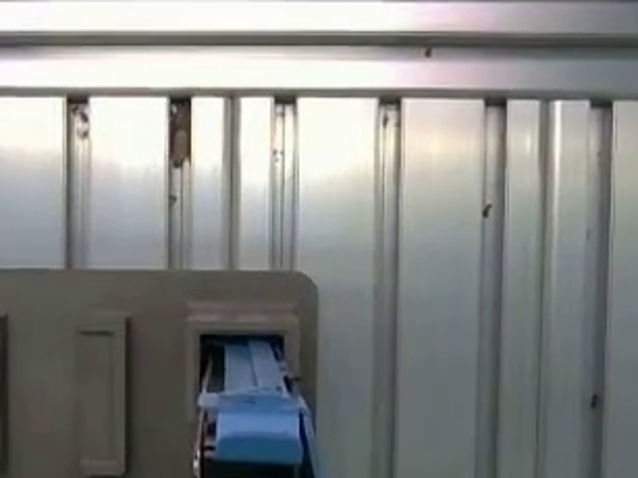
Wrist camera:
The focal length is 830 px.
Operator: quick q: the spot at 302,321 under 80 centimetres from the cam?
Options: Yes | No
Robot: Yes
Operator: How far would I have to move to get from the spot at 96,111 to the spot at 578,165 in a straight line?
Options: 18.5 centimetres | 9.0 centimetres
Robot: 18.5 centimetres
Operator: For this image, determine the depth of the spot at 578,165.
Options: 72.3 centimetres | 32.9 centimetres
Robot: 32.9 centimetres
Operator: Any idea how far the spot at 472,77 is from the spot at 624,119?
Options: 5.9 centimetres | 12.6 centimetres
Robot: 5.9 centimetres
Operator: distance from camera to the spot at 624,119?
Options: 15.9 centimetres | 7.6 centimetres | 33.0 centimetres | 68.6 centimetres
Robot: 33.0 centimetres
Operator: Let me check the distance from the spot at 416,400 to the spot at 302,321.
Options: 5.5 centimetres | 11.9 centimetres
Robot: 5.5 centimetres
